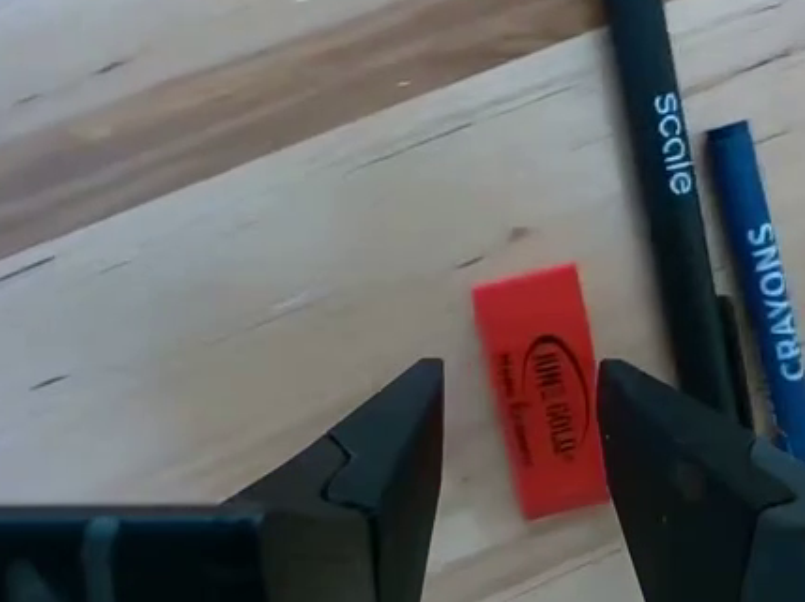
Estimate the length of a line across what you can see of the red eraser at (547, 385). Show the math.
Real size ≈ 4.7 cm
Opposite edges: (521, 274), (576, 507)
Size in the image = √((576 - 521)² + (507 - 274)²) = 239 px
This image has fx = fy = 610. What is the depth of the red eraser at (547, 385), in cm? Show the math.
Depth = focal length × real size / size in the image = 610 × 4.7 / 239 = 12.0 cm
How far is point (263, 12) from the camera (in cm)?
10.5
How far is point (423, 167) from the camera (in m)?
0.111
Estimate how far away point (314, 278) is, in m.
0.111
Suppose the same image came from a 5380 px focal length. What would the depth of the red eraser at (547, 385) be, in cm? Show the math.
Depth = focal length × real size / size in the image = 5380 × 4.7 / 239 = 105.8 cm
